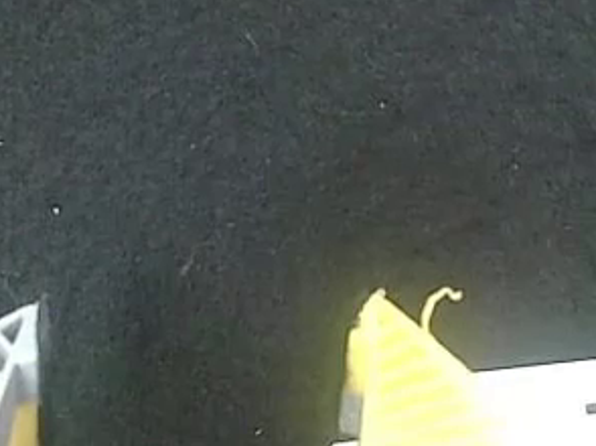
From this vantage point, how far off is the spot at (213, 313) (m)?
about 0.189 m

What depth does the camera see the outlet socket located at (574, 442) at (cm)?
about 18.2 cm

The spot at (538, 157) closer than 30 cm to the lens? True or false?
true

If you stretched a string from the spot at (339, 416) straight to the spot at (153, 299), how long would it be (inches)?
about 1.7 in

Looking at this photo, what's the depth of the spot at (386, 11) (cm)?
about 23.0 cm

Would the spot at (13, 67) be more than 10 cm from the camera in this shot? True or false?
true

